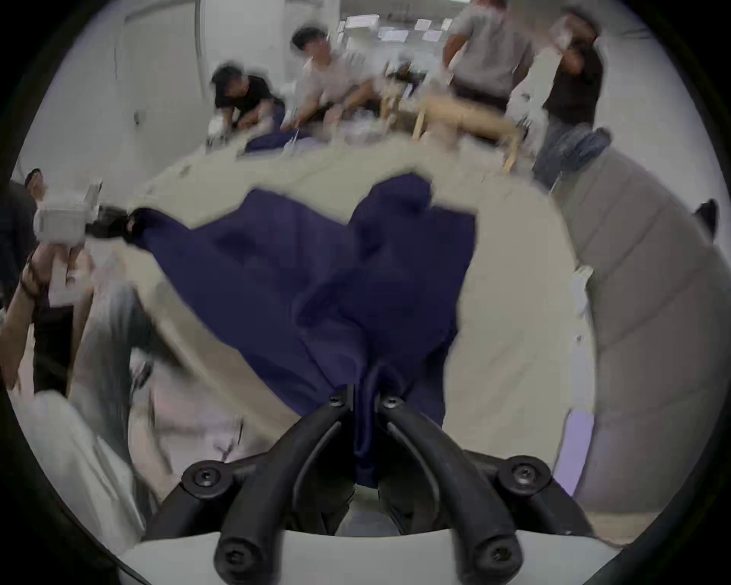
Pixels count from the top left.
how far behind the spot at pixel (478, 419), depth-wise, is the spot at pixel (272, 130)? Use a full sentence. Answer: Compared with the spot at pixel (478, 419), the spot at pixel (272, 130) is farther from the lens by 43.5 centimetres.
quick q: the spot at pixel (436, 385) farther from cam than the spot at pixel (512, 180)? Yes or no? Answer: no
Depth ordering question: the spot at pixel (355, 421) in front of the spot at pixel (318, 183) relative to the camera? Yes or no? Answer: yes
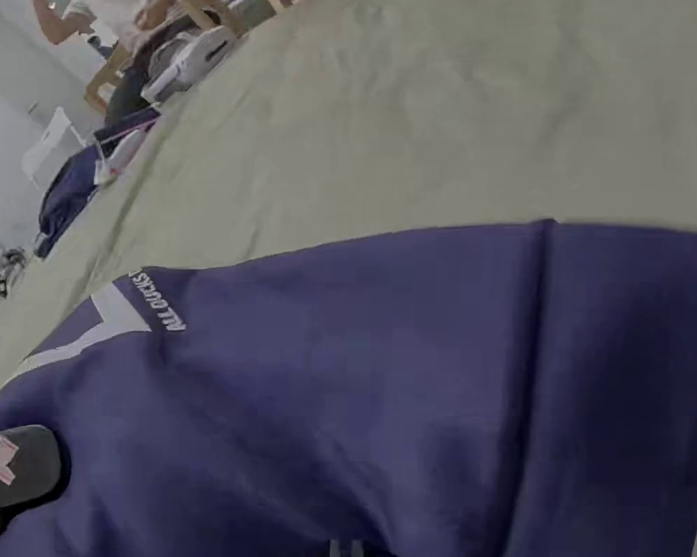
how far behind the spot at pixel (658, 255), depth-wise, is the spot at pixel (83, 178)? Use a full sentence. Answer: Compared with the spot at pixel (658, 255), the spot at pixel (83, 178) is farther from the lens by 58.0 centimetres.
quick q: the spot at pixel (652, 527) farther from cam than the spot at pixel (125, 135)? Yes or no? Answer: no
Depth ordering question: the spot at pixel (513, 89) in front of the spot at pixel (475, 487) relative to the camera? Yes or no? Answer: no
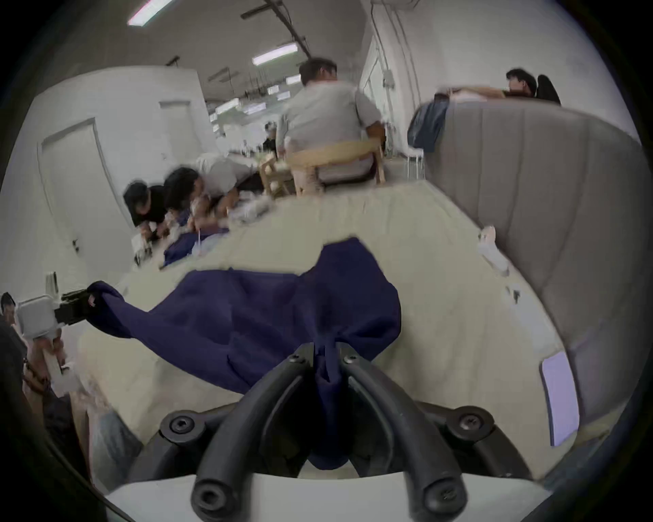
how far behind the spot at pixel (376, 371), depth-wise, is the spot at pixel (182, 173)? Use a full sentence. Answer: Compared with the spot at pixel (376, 371), the spot at pixel (182, 173) is farther from the lens by 74.0 centimetres.
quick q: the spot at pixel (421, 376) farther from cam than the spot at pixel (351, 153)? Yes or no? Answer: no
